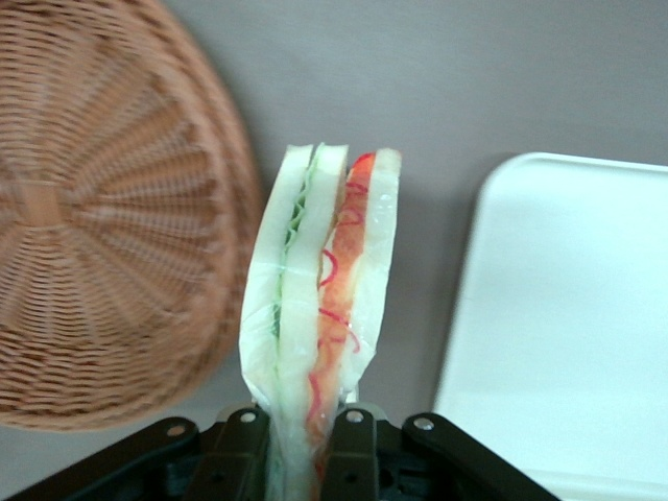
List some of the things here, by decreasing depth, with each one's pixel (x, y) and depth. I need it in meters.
white plastic tray: [556, 359]; 0.299 m
brown wicker basket: [130, 197]; 0.260 m

